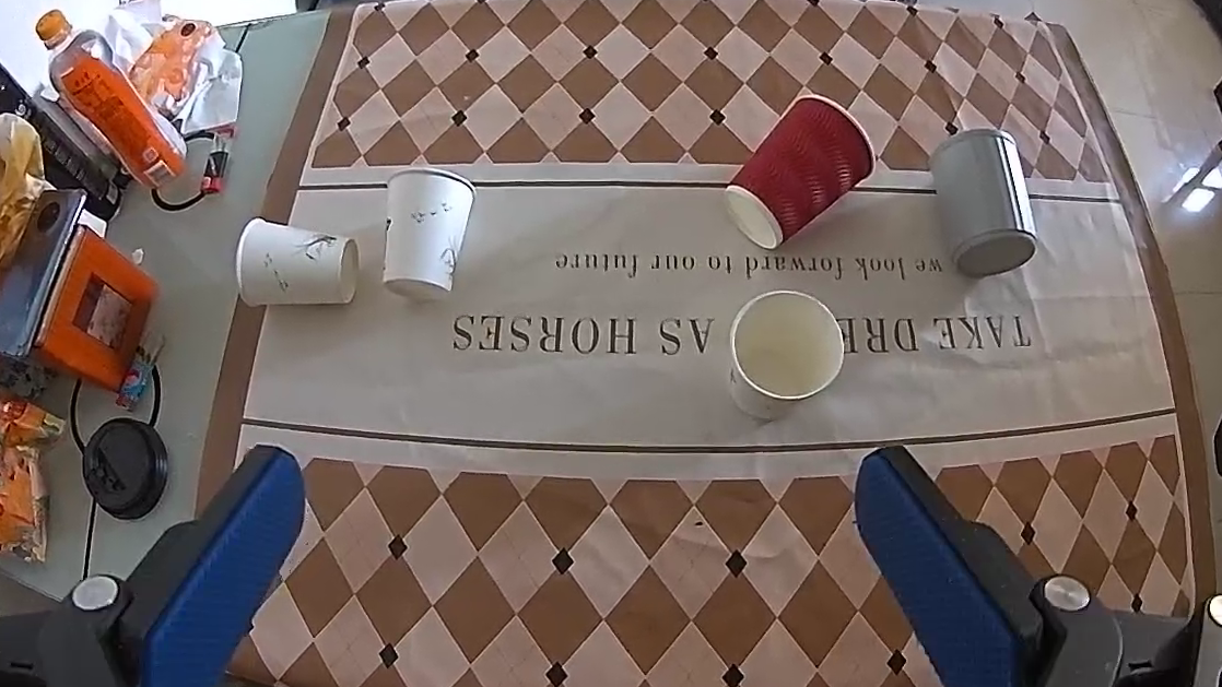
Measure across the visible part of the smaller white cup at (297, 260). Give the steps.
True size: about 6.1 cm
Opposite edges: (297, 228), (297, 304)
Apparent size = 304 - 228 = 76 px
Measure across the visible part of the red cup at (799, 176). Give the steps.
True size: about 7.3 cm
Opposite edges: (764, 141), (829, 206)
Apparent size = sqrt((829 - 764)^2 + (206 - 141)^2) = 92 px
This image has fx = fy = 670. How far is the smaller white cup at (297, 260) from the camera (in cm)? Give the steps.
Depth = focal length * true size / apparent size = 670 * 6.1 / 76 = 53.8 cm
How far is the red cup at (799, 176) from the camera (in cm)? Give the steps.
Depth = focal length * true size / apparent size = 670 * 7.3 / 92 = 53.2 cm
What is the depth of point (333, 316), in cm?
54.7
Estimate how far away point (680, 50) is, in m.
0.660
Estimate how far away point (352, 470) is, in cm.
48.3
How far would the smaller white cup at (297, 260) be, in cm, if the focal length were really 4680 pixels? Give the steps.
Depth = focal length * true size / apparent size = 4680 * 6.1 / 76 = 375.6 cm
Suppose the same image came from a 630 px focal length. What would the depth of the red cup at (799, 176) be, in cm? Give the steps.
Depth = focal length * true size / apparent size = 630 * 7.3 / 92 = 50.0 cm
